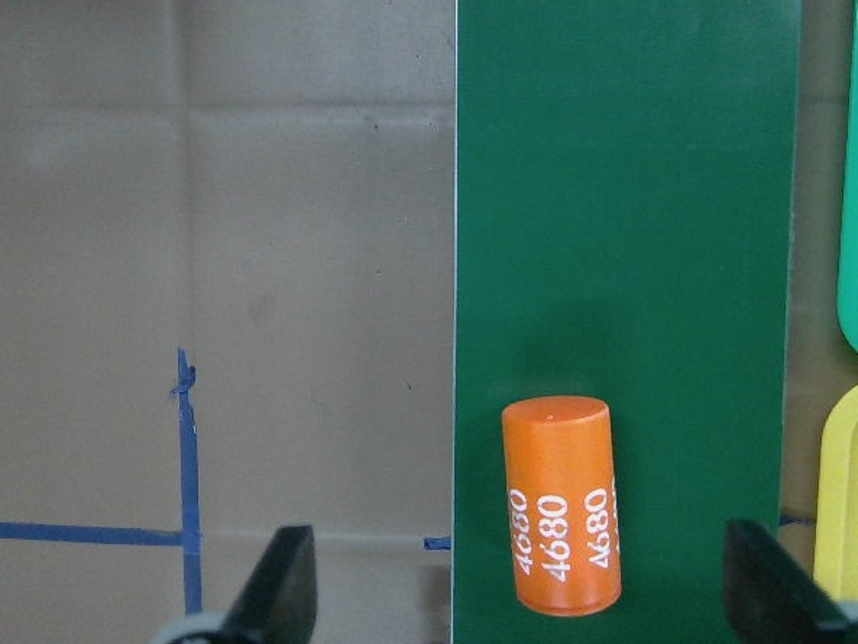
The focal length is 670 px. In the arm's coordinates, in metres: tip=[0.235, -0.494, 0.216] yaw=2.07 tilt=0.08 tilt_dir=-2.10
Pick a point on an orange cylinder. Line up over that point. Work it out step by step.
Orange cylinder: pixel (557, 434)
Spot straight below the gripper: (508, 432)
Error right in the image ≈ 0.020 m
Error up in the image ≈ 0.001 m
Image right, in the arm's axes = (cos(yaw), sin(yaw)) = (cos(2.07), sin(2.07)) = (-0.479, 0.878)
Image up, in the arm's axes = (-sin(yaw), cos(yaw)) = (-0.878, -0.479)
Move = error right × image right + error up × image up = 0.020 × (-0.479, 0.878) + 0.001 × (-0.878, -0.479) = (-0.010, 0.017) m
Goal = tip + move = (0.235, -0.494) + (-0.010, 0.017) = (0.225, -0.477) m
Length of the move = √((-0.010)² + 0.017²) = 0.01972 m
Already lined up (within 0.02 m)? 0.01972 < 0.02, so yes
